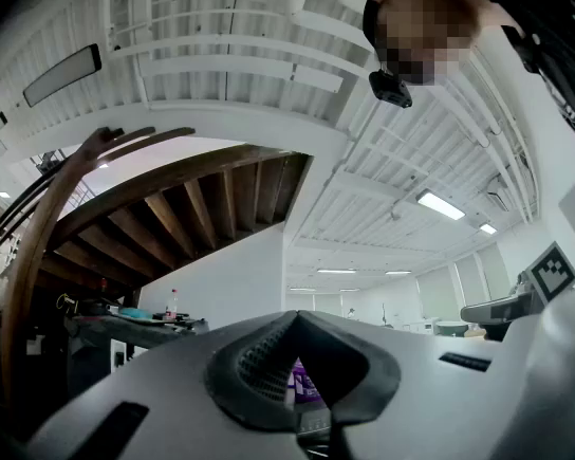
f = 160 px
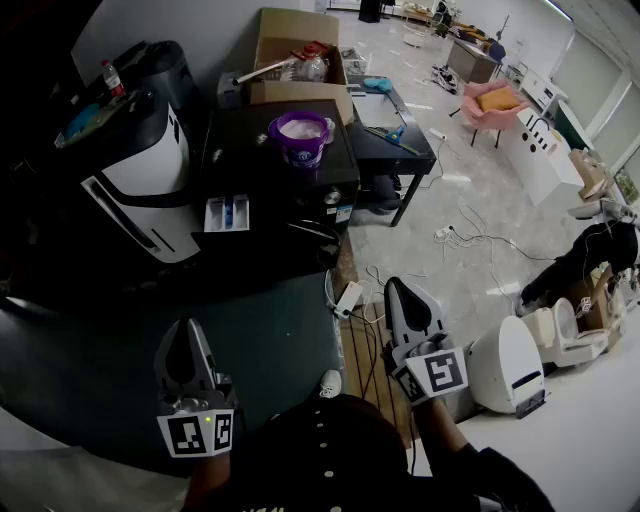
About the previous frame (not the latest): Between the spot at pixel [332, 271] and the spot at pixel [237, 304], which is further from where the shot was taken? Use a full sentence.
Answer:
For the spot at pixel [237, 304] versus the spot at pixel [332, 271], the deeper object is the spot at pixel [332, 271].
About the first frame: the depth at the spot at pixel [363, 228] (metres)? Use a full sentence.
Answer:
The spot at pixel [363, 228] has a depth from the camera of 2.73 meters.
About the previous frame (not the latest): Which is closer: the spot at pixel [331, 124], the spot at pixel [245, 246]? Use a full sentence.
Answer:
Comparing the spot at pixel [331, 124] and the spot at pixel [245, 246], the smaller distance from the camera belongs to the spot at pixel [331, 124].
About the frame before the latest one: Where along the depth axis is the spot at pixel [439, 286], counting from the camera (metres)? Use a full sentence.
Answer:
The image puts the spot at pixel [439, 286] at a depth of 3.94 meters.
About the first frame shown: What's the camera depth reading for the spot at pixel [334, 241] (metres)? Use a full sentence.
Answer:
The depth of the spot at pixel [334, 241] is 3.22 meters.
